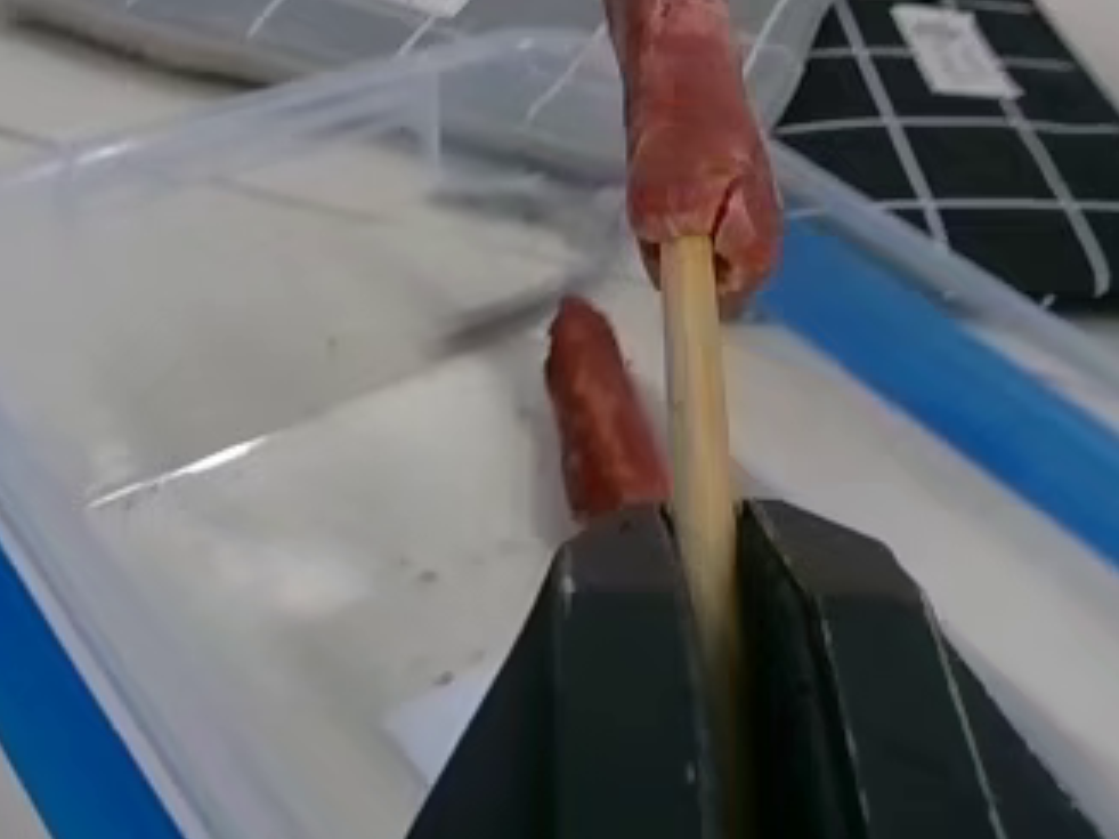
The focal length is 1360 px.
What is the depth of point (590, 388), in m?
0.257
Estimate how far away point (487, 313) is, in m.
0.298
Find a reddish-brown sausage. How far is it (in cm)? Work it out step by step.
Position in the image: (607, 446)
Edge pixels: (555, 414), (638, 394)
Size in pixels = sqrt((638 - 555)^2 + (414 - 394)^2) = 85 px
True size: about 1.6 cm
Depth = focal length * true size / size in pixels = 1360 * 1.6 / 85 = 25.6 cm
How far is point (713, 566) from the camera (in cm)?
8.9
